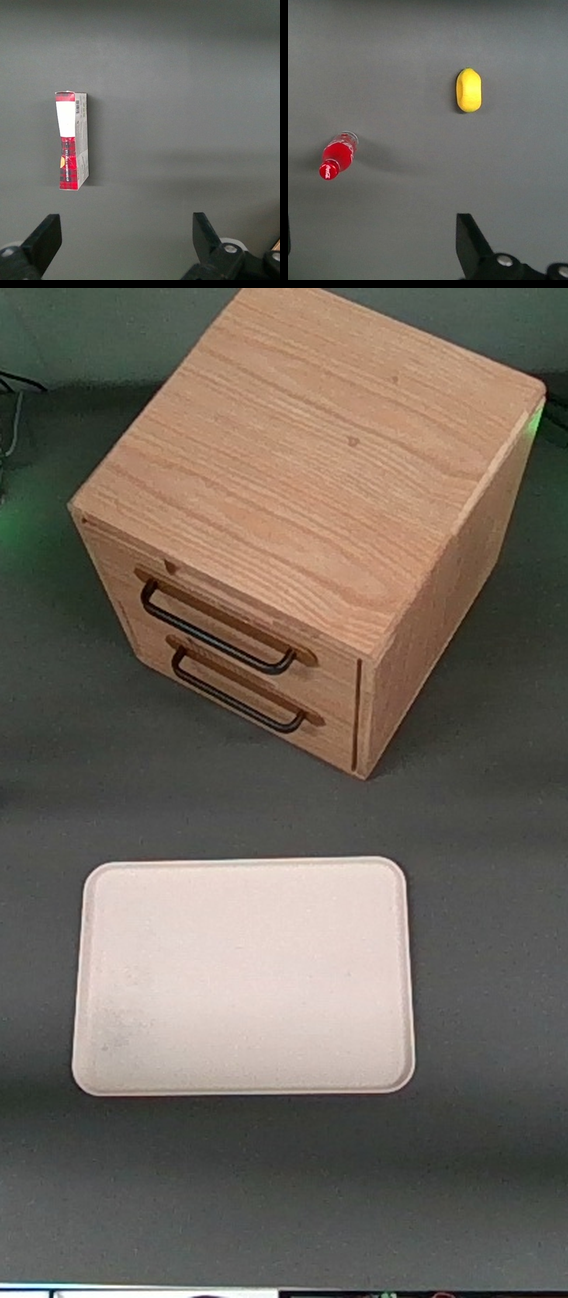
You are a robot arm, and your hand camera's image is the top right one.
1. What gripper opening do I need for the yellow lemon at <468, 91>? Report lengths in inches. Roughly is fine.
2 in
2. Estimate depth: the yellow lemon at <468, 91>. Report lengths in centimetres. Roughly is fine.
55 cm
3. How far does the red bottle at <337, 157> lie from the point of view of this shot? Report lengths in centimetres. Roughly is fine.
46 cm
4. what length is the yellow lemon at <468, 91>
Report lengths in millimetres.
88 mm
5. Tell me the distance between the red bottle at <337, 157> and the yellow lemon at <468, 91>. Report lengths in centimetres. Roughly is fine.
28 cm
